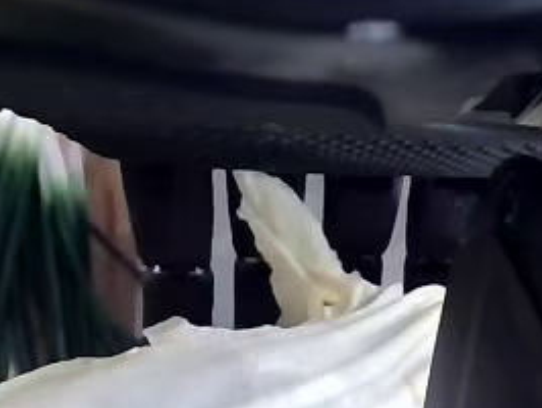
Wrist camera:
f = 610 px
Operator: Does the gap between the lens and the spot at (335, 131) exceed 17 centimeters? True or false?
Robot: false
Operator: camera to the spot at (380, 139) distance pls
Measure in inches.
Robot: Close to 2.9 inches.
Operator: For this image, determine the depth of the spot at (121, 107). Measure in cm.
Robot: Roughly 6.9 centimeters from the viewpoint.
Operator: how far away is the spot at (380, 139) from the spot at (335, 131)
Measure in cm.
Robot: Close to 0.6 centimeters.
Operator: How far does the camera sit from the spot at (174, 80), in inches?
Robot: Close to 2.3 inches.
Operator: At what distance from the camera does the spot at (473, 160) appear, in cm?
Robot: It's 8.3 centimeters away.
